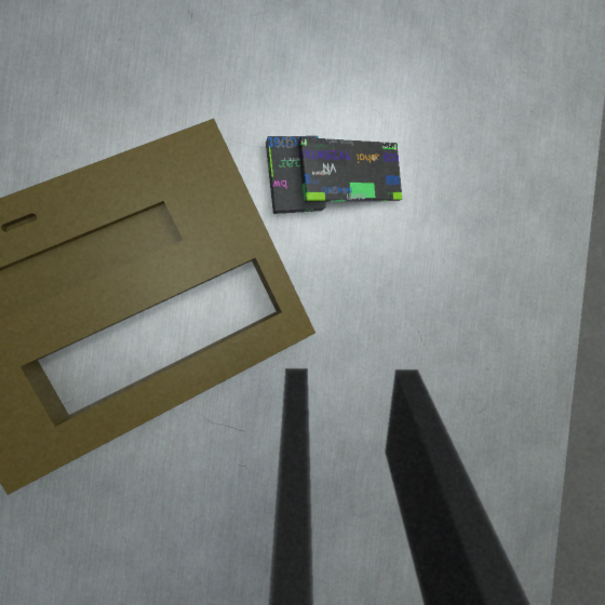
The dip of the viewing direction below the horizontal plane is 77 degrees.
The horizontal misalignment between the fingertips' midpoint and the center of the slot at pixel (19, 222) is 14.4 cm.
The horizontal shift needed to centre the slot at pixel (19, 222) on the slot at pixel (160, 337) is 9.8 cm.
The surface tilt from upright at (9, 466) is 90 degrees.
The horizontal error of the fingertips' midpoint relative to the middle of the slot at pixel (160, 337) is 5.6 cm.
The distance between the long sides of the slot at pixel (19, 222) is 0.4 cm.
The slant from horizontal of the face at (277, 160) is 0 degrees.
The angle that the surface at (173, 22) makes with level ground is 0 degrees.
